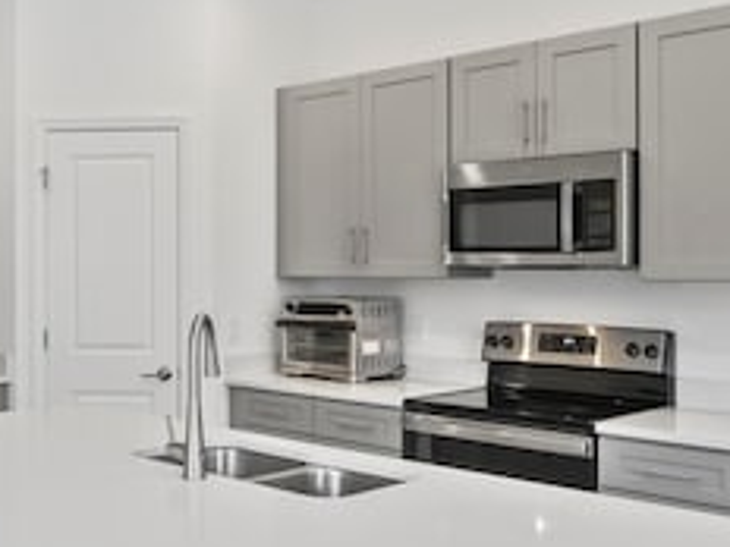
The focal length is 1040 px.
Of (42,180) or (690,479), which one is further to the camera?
(42,180)

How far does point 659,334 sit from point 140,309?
6.81 feet

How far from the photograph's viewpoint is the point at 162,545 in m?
1.75

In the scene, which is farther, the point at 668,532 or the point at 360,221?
the point at 360,221

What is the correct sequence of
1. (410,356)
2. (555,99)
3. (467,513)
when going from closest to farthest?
(467,513)
(555,99)
(410,356)

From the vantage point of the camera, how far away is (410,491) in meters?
2.28

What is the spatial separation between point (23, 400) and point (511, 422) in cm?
211

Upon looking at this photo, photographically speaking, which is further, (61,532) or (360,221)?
(360,221)

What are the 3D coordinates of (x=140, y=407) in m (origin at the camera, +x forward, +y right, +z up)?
(4.43, -0.98, -0.59)

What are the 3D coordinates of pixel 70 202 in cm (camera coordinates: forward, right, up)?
(447, -131, 32)

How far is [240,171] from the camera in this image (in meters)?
4.68

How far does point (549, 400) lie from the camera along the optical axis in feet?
13.7

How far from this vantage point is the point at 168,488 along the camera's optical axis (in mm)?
2187

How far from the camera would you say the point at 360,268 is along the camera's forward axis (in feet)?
14.8

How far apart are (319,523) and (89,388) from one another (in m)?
2.76

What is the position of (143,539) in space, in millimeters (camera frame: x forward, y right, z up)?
(1782, -391, -469)

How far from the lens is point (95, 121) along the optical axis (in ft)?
14.7

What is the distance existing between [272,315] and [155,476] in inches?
99.2

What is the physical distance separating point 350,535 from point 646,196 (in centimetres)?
225

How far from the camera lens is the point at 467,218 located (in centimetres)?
419

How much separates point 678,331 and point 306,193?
1629mm

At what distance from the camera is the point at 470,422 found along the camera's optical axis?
150 inches

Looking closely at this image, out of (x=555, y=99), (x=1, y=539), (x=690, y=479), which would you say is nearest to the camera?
(x=1, y=539)
